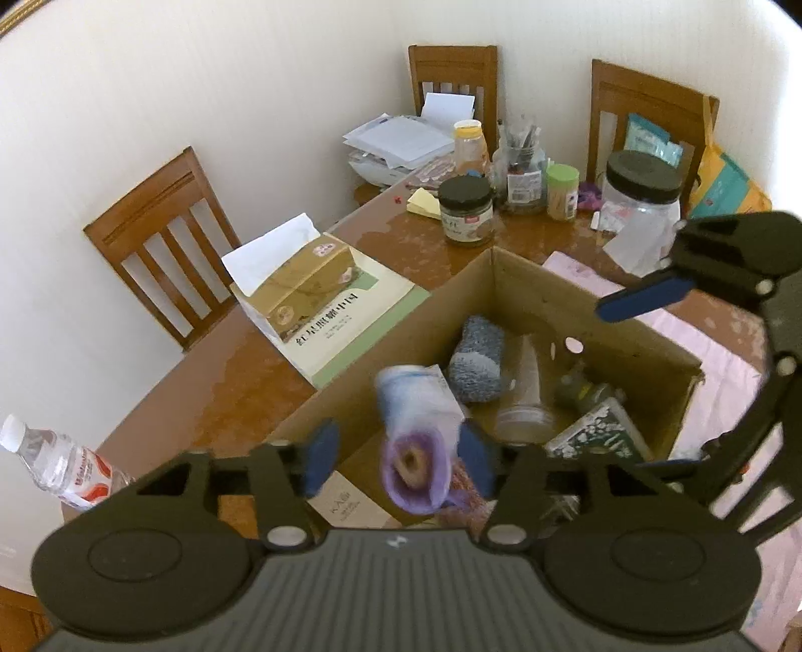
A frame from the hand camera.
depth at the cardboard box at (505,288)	355 mm
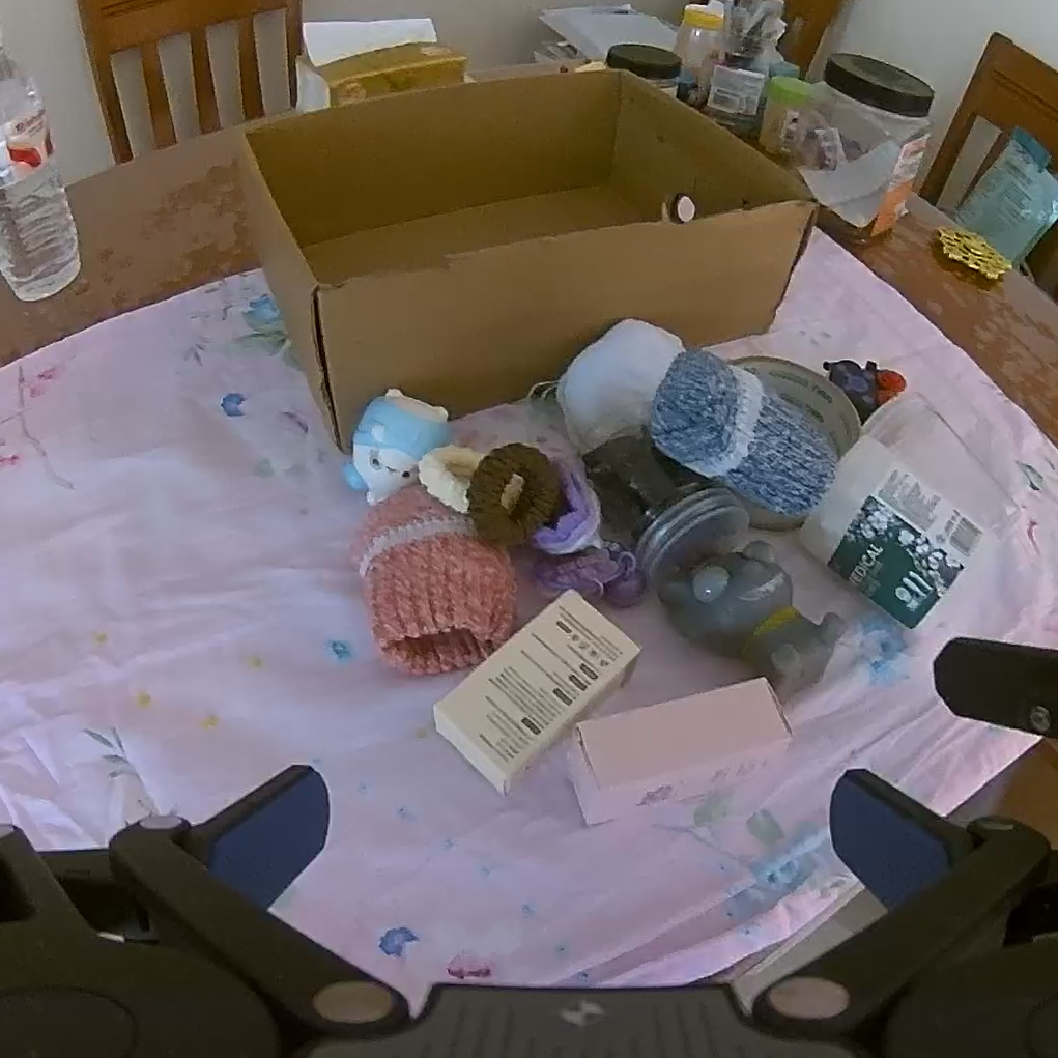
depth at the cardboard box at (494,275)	333 mm
